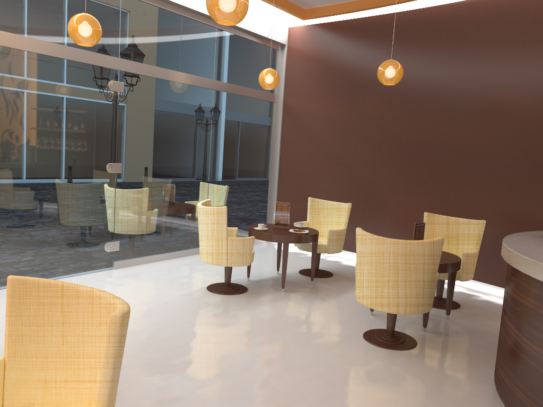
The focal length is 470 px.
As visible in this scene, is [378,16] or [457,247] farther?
[378,16]

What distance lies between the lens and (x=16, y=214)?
4987 millimetres

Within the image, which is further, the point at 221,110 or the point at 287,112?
the point at 287,112

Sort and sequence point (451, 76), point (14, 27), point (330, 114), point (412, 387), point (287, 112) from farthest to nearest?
point (287, 112) → point (330, 114) → point (451, 76) → point (14, 27) → point (412, 387)

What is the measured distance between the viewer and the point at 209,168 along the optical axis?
7.18m

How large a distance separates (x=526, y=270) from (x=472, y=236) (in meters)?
2.80

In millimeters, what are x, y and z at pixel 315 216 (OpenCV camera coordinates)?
(634, 186, 6730)

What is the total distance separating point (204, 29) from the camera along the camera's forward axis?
6786mm

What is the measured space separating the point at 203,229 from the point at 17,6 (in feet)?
9.69

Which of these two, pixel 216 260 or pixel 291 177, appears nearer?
pixel 216 260

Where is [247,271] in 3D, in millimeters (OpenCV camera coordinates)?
(-296, 847, 5889)

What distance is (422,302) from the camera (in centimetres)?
393

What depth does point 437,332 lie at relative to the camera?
454 cm

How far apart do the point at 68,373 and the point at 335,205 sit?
196 inches

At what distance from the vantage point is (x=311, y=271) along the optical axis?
5.95 m

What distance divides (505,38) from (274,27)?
3.61 meters

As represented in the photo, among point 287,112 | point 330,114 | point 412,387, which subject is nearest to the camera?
point 412,387

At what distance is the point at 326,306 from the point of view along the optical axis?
511 centimetres

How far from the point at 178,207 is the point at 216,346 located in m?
3.25

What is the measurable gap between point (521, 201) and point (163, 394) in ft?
15.8

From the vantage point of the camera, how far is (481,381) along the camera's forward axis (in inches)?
140

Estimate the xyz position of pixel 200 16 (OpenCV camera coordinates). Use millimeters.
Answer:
(-1012, -2660, 6672)

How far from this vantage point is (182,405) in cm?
296
